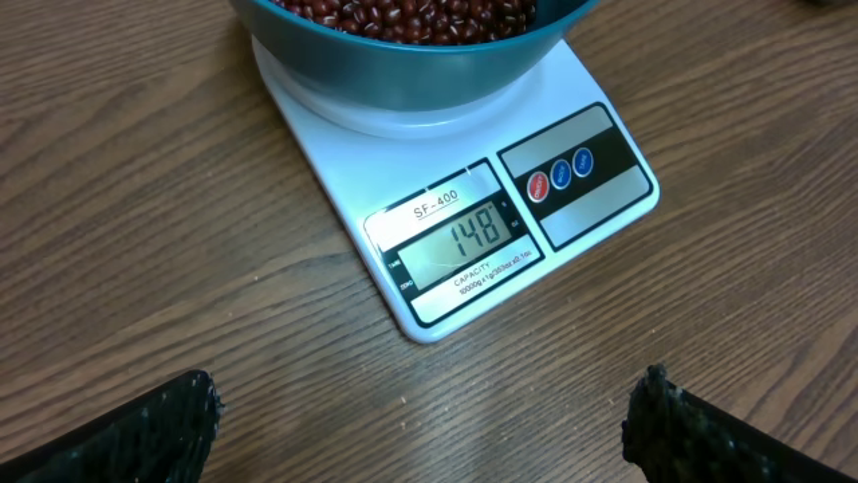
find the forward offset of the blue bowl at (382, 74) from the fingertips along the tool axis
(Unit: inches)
Around 3.2 inches to go.
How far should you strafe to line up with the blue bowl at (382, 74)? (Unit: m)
Roughly 0.015 meters left for the blue bowl at (382, 74).
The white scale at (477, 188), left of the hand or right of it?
Should be right.
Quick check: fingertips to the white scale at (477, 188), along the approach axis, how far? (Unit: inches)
The white scale at (477, 188): 5.0 inches.
